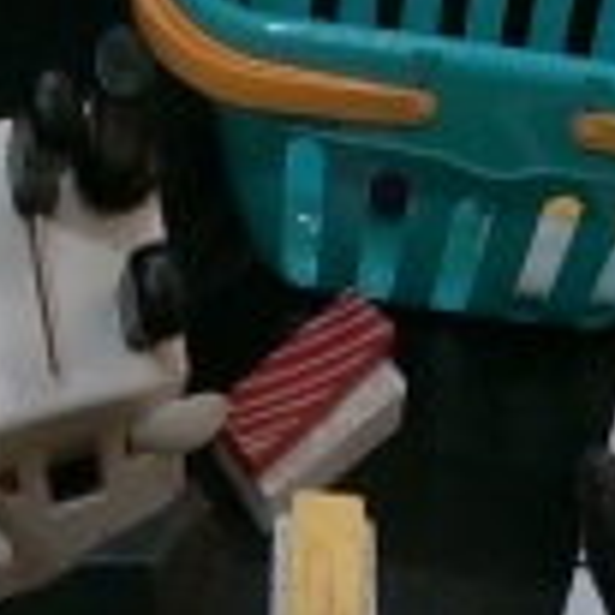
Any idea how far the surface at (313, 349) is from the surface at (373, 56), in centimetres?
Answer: Around 10.3 cm, point to point.
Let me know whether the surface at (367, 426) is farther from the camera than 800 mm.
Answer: No.
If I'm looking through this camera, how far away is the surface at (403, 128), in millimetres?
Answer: Maybe 339 mm.
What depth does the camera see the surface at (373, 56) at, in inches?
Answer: About 12.7 in from the camera.
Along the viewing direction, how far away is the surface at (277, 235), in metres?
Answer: I'd say 0.414 m.
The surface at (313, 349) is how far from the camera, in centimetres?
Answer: 38.7 cm or so.
